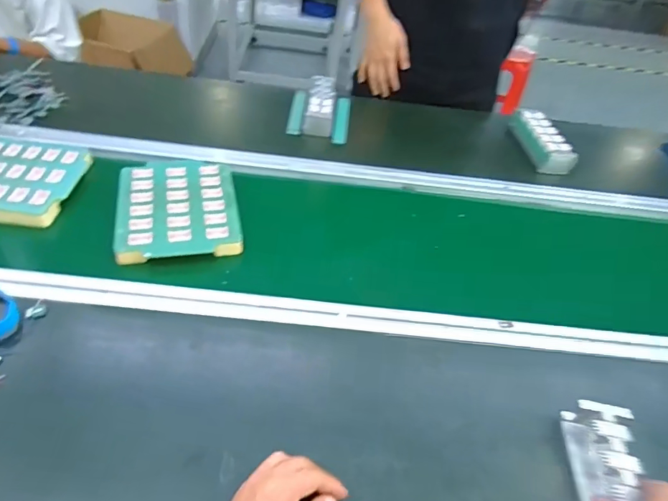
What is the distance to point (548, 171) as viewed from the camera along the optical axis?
948 millimetres

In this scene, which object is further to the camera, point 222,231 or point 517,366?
point 222,231

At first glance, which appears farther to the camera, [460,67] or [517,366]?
[460,67]

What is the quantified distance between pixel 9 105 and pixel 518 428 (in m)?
1.032

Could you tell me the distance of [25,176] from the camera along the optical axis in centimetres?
68.7

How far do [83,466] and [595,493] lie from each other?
51.7 centimetres

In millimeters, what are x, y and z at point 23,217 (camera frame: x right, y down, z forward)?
(-475, -51, 642)

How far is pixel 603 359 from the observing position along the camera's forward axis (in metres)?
0.580

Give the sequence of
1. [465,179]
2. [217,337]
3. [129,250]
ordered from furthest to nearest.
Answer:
[465,179] → [129,250] → [217,337]

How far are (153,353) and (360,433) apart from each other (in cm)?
25.5

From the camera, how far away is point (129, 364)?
0.494 m

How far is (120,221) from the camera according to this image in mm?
638

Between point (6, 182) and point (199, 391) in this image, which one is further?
point (6, 182)

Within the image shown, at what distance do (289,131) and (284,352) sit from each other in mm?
538

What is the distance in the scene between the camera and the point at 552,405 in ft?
1.789

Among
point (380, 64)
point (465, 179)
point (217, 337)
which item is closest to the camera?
point (217, 337)

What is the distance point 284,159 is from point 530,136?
52.5cm

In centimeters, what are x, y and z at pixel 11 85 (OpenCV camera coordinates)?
(-68.1, -35.0, 88.7)

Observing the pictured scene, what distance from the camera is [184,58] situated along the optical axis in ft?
7.641

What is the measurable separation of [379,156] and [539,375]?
2.338ft

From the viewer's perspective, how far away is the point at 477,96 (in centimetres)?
113.8

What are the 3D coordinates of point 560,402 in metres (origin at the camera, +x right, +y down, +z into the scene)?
(0.263, 0.178, 0.546)

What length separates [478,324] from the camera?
64.0cm
